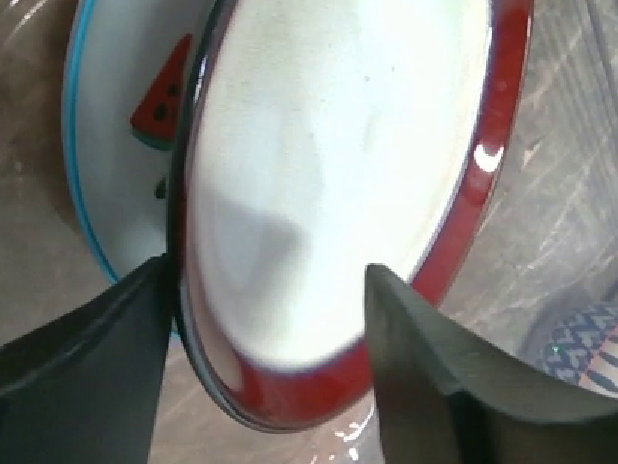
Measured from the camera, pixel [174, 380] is 25 centimetres away.
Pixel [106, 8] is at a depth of 15 centimetres.
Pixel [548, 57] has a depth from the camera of 32 centimetres.
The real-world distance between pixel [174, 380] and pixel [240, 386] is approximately 8 centimetres.
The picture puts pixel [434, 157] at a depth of 24 centimetres.
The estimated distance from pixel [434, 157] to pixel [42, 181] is 15 centimetres.
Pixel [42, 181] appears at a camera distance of 18 centimetres.
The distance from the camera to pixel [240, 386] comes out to 18 centimetres.
